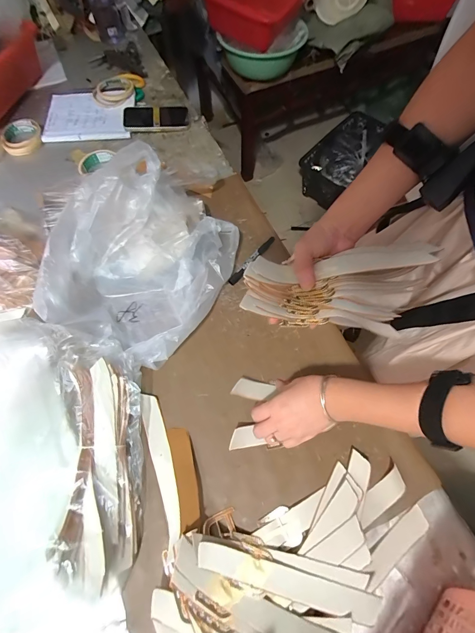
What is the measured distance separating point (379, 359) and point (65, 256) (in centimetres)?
54.4

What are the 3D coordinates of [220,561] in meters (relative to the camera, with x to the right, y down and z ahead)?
(-0.021, 0.306, 0.393)

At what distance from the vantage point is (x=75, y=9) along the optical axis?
3.065ft

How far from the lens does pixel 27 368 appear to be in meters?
0.47

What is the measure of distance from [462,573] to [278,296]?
0.44 metres

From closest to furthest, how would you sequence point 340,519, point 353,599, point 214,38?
point 353,599, point 340,519, point 214,38

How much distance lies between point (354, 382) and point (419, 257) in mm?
175

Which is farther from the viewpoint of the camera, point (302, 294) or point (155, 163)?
point (155, 163)

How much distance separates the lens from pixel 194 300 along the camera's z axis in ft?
1.74

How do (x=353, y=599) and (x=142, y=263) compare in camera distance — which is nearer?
(x=353, y=599)

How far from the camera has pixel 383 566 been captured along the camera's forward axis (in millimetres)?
417

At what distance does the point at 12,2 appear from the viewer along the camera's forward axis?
0.72m

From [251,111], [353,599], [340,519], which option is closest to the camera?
[353,599]

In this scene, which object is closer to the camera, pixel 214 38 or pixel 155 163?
pixel 155 163

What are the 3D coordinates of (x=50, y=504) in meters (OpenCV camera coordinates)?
(-0.248, 0.250, 0.418)

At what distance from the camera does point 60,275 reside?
51.6 centimetres

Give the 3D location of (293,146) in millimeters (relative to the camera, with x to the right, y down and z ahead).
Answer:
(307, -942, 1744)

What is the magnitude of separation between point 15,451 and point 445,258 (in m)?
0.64

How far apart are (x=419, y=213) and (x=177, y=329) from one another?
389mm

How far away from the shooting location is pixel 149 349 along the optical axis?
1.628ft

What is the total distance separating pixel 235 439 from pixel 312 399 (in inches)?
5.28

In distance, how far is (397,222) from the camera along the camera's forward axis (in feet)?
1.57

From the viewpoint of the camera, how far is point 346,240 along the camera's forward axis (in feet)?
1.38
